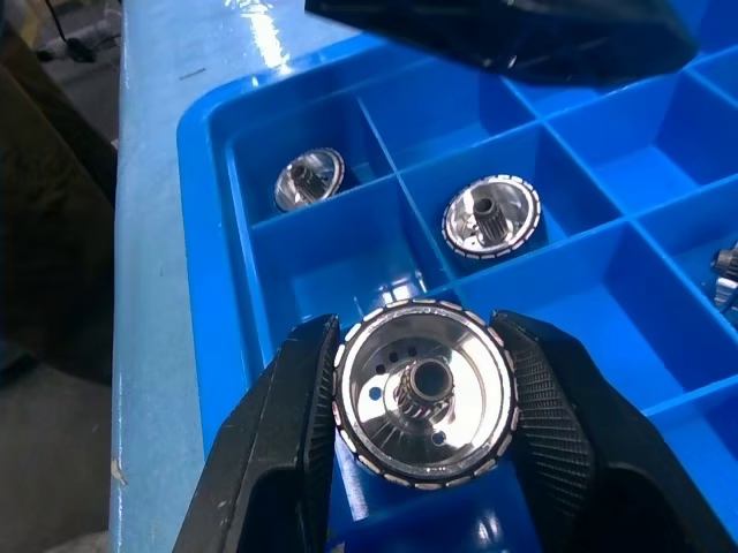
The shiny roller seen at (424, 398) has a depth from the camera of 0.08 m.
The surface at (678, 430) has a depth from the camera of 0.12 m.
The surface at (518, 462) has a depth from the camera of 0.09 m.
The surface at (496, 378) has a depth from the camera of 0.09 m.
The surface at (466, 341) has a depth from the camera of 0.09 m.
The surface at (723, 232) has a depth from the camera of 0.15 m.
